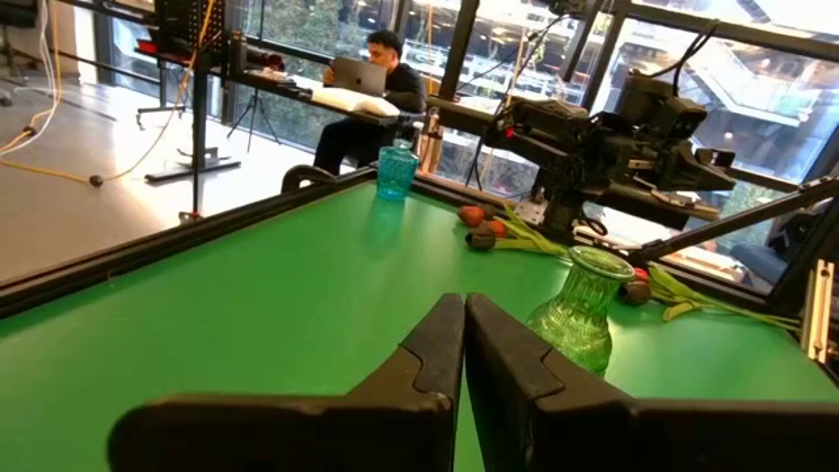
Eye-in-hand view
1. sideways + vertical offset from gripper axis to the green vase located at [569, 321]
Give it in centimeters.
Right by 10.6 cm, then down by 12.1 cm.
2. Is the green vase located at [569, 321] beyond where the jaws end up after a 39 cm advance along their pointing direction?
Nope.
